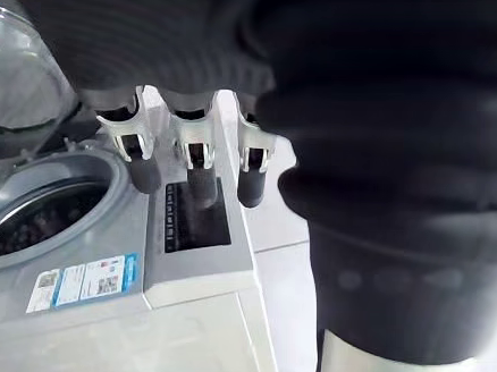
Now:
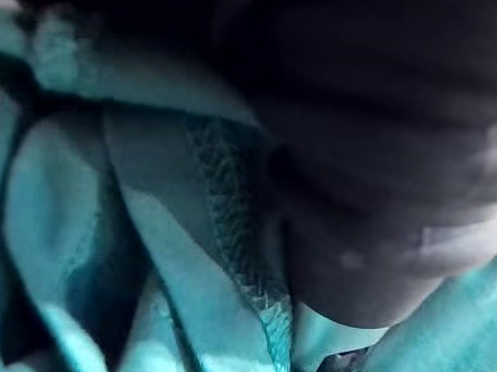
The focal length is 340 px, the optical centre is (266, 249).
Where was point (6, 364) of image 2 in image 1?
out of view
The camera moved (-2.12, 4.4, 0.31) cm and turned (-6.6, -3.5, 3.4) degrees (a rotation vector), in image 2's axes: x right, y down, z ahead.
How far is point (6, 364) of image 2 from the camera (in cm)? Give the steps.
Match in image 1: out of view, so can't triangulate
Depth ≈ 5.6 cm
